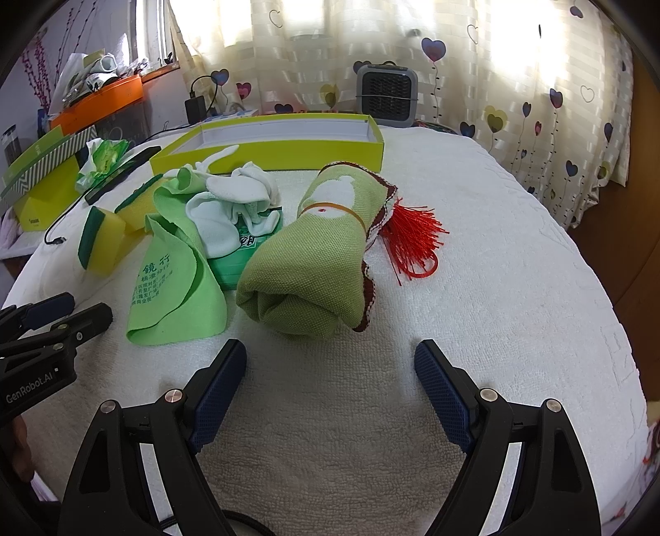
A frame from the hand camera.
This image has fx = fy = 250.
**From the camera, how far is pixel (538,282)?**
around 0.145 m

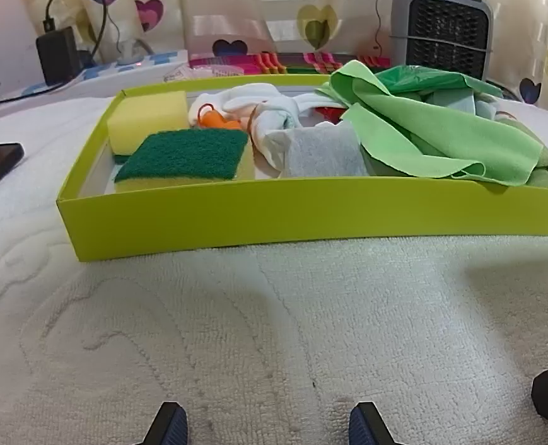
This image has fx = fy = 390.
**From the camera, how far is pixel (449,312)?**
around 0.148 m

